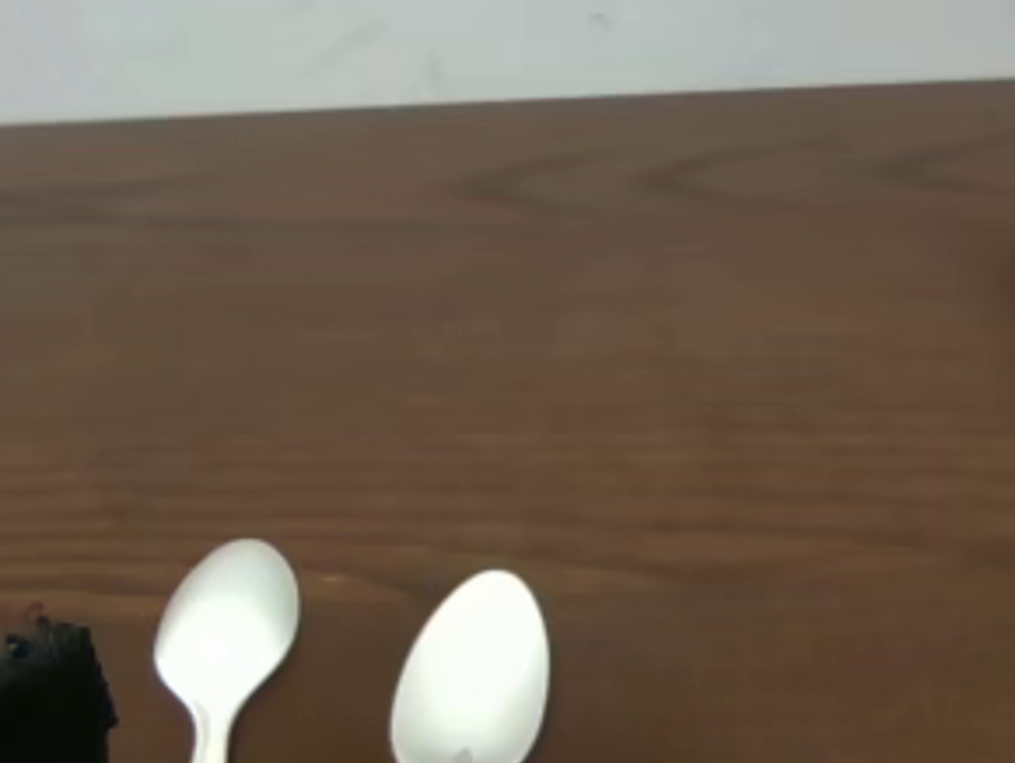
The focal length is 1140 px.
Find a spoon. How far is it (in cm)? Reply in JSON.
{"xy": [470, 684], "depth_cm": 28.3}
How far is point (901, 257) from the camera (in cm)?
47.3
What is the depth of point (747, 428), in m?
0.383
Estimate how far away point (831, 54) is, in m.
0.608
